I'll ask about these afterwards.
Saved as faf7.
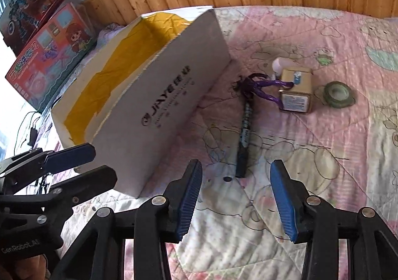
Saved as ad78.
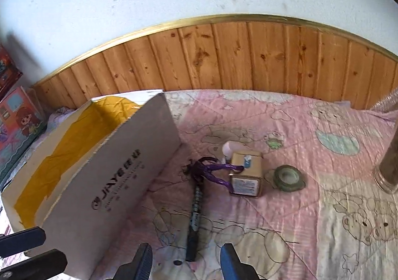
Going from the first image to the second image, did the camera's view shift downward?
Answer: no
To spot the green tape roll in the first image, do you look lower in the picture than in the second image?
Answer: no
